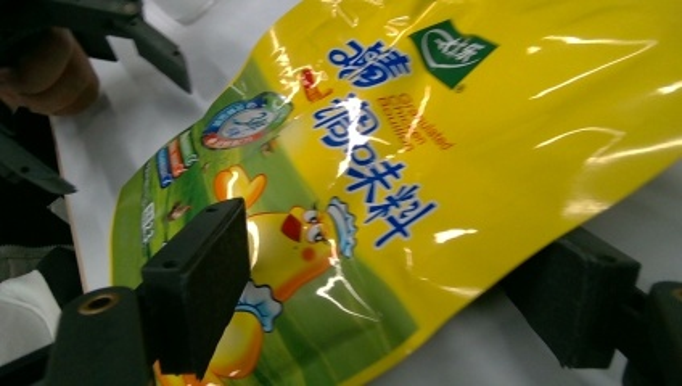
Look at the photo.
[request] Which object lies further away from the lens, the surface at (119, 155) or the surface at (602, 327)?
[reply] surface at (119, 155)
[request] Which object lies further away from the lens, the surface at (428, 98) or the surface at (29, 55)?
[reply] surface at (29, 55)
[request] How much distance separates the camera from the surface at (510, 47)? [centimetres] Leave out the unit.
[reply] 11.3
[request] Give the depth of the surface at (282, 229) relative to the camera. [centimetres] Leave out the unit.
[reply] 11.0
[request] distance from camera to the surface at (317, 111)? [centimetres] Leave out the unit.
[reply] 12.7
